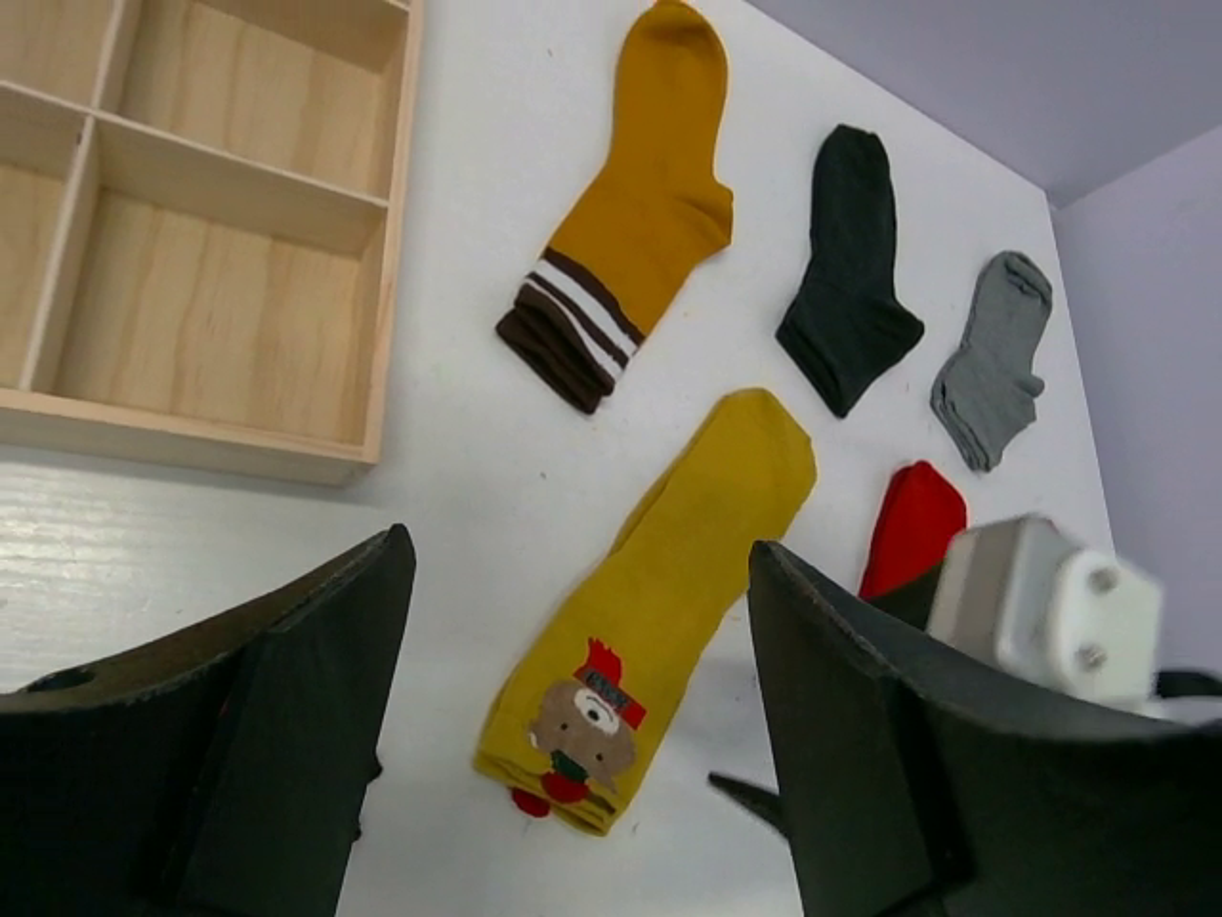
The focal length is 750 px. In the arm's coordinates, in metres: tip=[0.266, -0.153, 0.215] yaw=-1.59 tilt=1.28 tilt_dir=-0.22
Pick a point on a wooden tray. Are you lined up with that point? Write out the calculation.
Wooden tray: pixel (205, 151)
Where the gripper would land if it went straight down: (322, 637)
Offset right in the picture ≈ -0.080 m
Offset up in the picture ≈ 0.170 m
Picture right, in the arm's axes = (cos(yaw), sin(yaw)) = (cos(-1.59), sin(-1.59)) = (-0.019, -1.000)
Picture up, in the arm's axes = (-sin(yaw), cos(yaw)) = (1.000, -0.019)
Move = offset right × picture right + offset up × picture up = -0.080 × (-0.019, -1.000) + 0.170 × (1.000, -0.019) = (0.172, 0.077) m
New position = tip + move = (0.266, -0.153) + (0.172, 0.077) = (0.438, -0.076) m
Distance to move = √(0.172² + 0.077²) = 0.188 m
Lined up (within 0.02 m)? 0.188 ≥ 0.02, so no
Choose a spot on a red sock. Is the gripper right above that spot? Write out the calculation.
Red sock: pixel (923, 514)
Where the gripper would land if it went straight down: (322, 637)
Offset right in the picture ≈ 0.388 m
Offset up in the picture ≈ 0.110 m
Picture right, in the arm's axes = (cos(yaw), sin(yaw)) = (cos(-1.59), sin(-1.59)) = (-0.019, -1.000)
Picture up, in the arm's axes = (-sin(yaw), cos(yaw)) = (1.000, -0.019)
Move = offset right × picture right + offset up × picture up = 0.388 × (-0.019, -1.000) + 0.110 × (1.000, -0.019) = (0.103, -0.390) m
New position = tip + move = (0.266, -0.153) + (0.103, -0.390) = (0.369, -0.543) m
Distance to move = √(0.103² + (-0.390)²) = 0.403 m
Lined up (within 0.02 m)? 0.403 ≥ 0.02, so no
